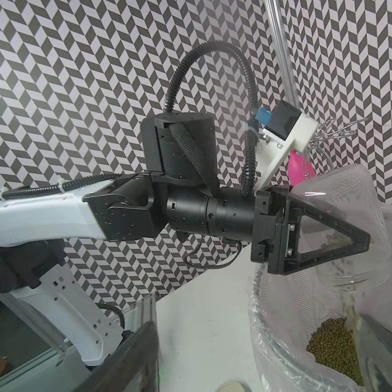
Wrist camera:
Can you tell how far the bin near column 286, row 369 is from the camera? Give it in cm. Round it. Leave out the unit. 17
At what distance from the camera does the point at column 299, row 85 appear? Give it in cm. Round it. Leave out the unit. 69
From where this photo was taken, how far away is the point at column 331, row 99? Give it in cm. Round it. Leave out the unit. 58
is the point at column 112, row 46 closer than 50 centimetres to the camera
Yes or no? No.
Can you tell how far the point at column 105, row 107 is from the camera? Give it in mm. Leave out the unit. 669
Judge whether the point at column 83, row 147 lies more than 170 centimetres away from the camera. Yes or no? No.
